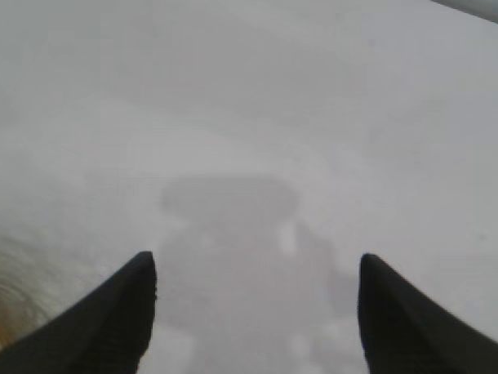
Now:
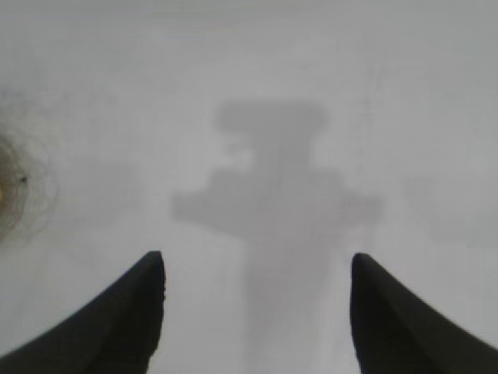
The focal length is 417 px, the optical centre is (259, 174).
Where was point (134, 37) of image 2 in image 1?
[233, 253]
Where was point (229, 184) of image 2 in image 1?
out of view
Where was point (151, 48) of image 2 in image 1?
[250, 271]
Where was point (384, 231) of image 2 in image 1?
out of view
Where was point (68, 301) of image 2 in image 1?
out of view
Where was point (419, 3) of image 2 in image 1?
out of view
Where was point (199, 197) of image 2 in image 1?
out of view
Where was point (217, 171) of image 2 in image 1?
out of view
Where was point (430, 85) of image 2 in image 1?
out of view
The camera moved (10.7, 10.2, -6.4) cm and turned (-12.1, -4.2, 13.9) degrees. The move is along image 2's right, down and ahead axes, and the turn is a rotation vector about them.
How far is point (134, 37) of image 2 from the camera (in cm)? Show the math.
Match in image 1: (233, 253)
Lens distortion: small
Without the rotation = (233, 253) rotated by (12.1, 4.2, -13.9) degrees = (272, 165)
Disparity in x = 272 − 134 = 138 px
Pixels from centre = 272 − 259 = 13 px
Depth = (focal length × move right − pixels from centre × move ahead) / disparity = (417 × 10.7 − 13 × (-6.4)) / 138 = (4461.9 − (-83.2)) / 138 = 4545.1 / 138 = 32.9 cm
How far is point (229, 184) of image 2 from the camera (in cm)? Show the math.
Match in image 1: out of view, so can't triangulate
Estimated depth ≈ 33.6 cm
